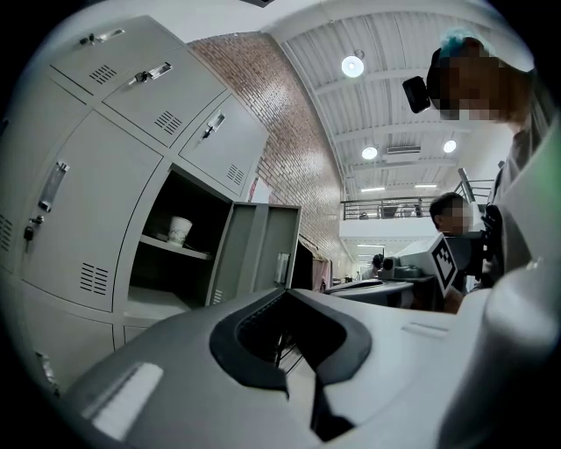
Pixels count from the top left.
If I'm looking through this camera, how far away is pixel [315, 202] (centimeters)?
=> About 251.9 centimeters.
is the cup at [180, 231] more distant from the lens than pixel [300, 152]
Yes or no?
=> No.
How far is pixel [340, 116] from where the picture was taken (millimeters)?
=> About 3195 millimeters.
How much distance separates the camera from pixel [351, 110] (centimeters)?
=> About 293.5 centimeters.
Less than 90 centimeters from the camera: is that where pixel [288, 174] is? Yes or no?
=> No.
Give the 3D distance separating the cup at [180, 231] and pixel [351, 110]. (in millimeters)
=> About 4852 millimeters.
